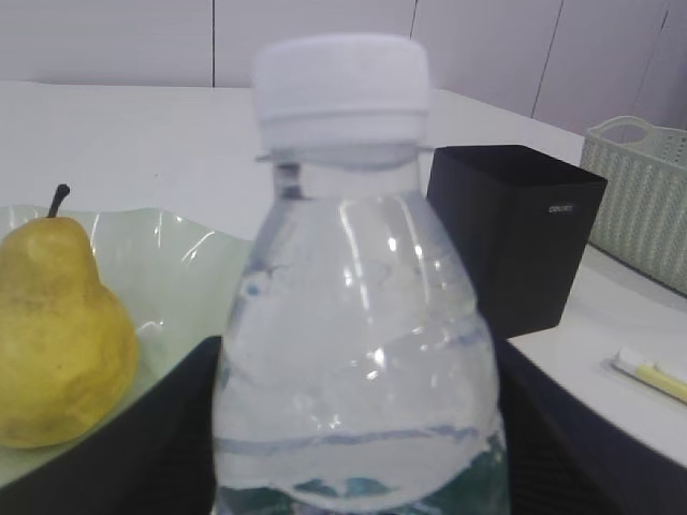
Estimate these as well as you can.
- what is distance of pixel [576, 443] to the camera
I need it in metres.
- 0.078 m
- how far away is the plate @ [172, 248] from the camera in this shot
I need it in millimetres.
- 303 mm
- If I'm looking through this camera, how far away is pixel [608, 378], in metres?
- 0.309 m
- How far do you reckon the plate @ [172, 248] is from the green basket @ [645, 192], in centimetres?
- 36.7 cm
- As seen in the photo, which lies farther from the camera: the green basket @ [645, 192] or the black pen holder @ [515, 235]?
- The green basket
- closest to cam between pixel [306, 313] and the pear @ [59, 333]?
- Pixel [306, 313]
